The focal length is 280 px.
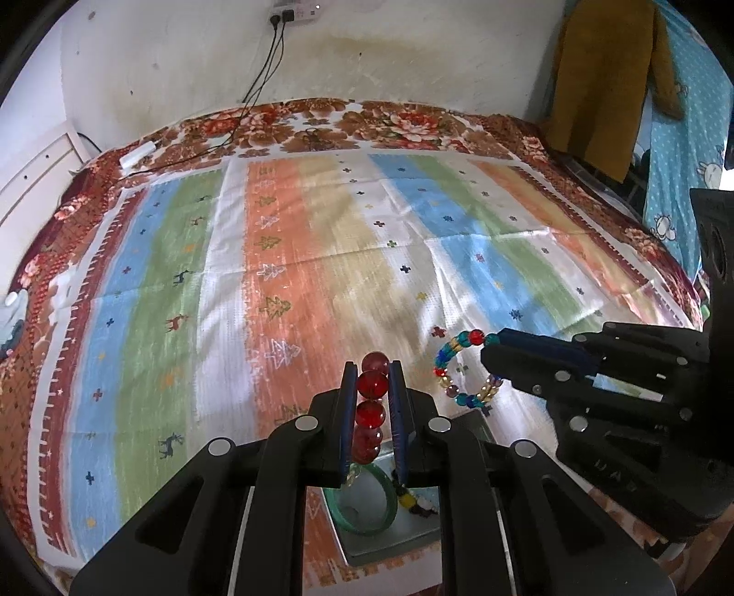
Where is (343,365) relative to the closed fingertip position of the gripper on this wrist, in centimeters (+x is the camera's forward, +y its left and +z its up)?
(17.4, 3.1, -3.4)

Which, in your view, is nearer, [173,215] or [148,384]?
[148,384]

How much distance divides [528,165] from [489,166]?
25.5 centimetres

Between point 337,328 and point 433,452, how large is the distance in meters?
0.274

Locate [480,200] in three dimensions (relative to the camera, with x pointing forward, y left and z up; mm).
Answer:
(609, -258, 244)

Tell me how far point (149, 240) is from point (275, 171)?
33.1 centimetres

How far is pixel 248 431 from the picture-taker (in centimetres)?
23.9

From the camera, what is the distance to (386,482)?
221 millimetres

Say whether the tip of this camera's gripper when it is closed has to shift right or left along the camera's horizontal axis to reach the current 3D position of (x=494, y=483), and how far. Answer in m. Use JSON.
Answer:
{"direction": "right", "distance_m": 0.035}

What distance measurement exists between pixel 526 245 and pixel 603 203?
0.676 m

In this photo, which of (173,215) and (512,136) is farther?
(512,136)

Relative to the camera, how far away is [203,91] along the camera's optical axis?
65.3cm

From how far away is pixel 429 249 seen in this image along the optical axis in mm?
449

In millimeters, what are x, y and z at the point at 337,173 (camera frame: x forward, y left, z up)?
(605, 81, 302)

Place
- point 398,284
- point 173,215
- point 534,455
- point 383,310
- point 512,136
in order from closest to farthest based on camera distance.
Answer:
1. point 534,455
2. point 383,310
3. point 398,284
4. point 173,215
5. point 512,136

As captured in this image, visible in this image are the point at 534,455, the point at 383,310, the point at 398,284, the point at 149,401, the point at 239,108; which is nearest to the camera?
the point at 534,455

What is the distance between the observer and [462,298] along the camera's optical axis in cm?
39.0

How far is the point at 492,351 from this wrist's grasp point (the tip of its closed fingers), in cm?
6.3

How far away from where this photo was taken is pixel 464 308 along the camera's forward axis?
0.380m

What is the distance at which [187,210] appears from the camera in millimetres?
470

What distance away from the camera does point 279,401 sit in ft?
0.881

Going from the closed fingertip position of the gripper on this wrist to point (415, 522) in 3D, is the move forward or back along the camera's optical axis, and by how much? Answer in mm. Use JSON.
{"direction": "forward", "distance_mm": 66}

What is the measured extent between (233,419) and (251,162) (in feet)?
2.078

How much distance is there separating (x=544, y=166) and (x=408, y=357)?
3.455 feet

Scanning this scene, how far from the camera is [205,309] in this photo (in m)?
0.327

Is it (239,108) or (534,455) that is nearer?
(534,455)

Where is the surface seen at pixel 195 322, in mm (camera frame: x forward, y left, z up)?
(311, 227, -25)
